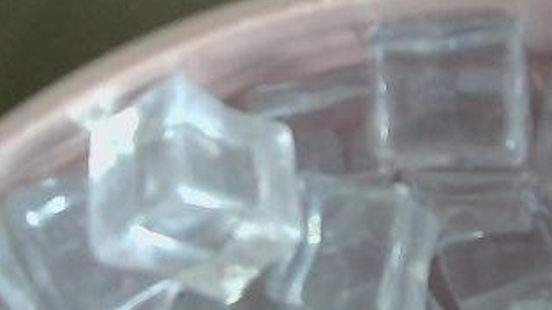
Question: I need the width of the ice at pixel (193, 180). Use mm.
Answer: The width across the ice at pixel (193, 180) works out to 32 millimetres.

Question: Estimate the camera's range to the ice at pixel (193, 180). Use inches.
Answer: Looking through the camera, the ice at pixel (193, 180) is about 5 inches away.

